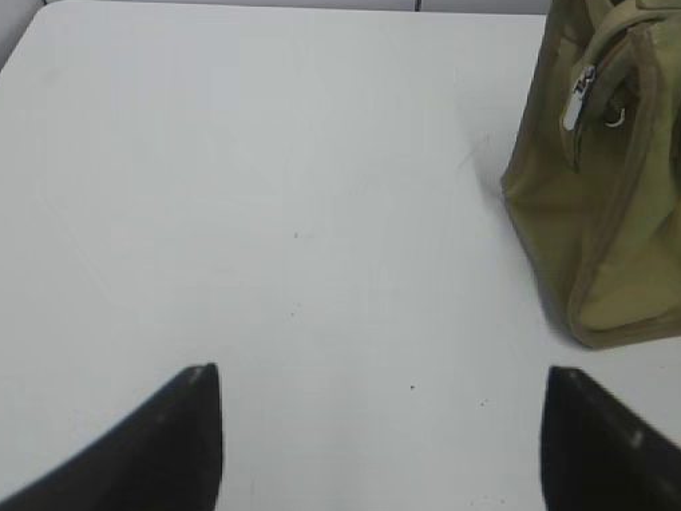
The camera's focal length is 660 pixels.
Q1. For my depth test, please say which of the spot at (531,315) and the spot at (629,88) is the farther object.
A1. The spot at (531,315)

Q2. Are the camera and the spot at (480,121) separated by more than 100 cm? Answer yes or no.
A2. No

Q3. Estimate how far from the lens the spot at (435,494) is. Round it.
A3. 36 cm

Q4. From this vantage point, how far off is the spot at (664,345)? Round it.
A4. 42 cm

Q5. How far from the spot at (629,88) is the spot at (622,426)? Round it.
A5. 29 cm

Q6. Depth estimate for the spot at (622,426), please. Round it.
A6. 9 cm

